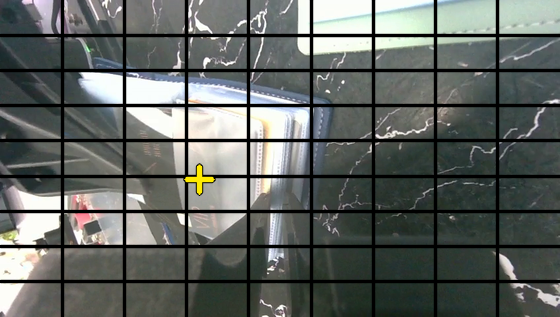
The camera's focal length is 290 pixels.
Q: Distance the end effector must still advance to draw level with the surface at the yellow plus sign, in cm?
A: 0.9 cm.
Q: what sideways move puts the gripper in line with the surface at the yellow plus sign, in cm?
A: Left 3.5 cm.
